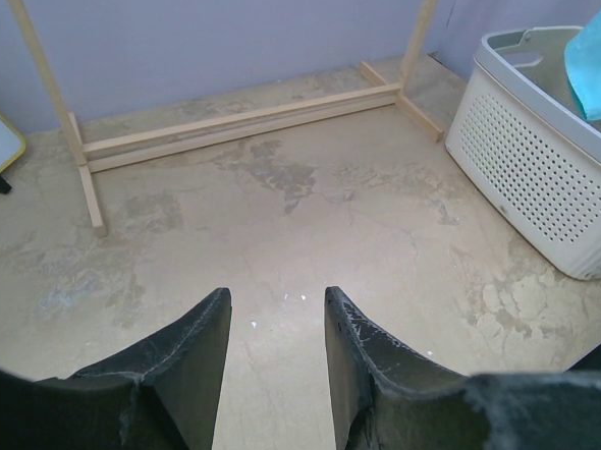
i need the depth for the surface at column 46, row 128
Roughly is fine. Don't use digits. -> Sixty-six centimetres.
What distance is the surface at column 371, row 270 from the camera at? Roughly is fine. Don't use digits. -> Fifty-four centimetres.
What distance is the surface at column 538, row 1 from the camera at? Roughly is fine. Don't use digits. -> Seventy-seven centimetres.
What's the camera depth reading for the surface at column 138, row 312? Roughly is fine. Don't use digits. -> Forty-six centimetres.
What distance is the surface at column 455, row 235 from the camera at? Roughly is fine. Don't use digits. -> Fifty-nine centimetres.
